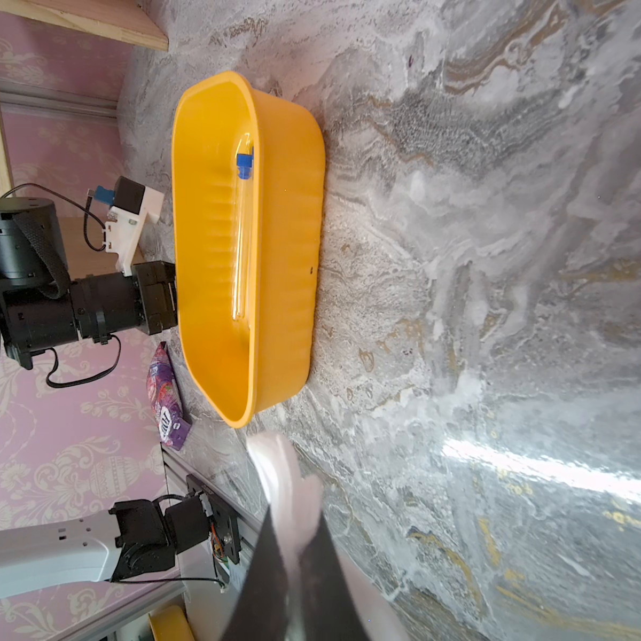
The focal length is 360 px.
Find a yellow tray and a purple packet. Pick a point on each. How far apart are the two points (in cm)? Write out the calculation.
Yellow tray: at (236, 377), depth ≈ 36.0 cm
Purple packet: at (161, 383), depth ≈ 65.1 cm
Offset across the image ≈ 18.7 cm
Depth offset = 65.1 − 36.0 = 29.1 cm
Distance = √(offset across the image² + depth offset²) = √(18.7² + 29.1²) = 34.6 cm
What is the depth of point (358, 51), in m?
0.223
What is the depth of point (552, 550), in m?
0.167
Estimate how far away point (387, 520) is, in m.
0.255
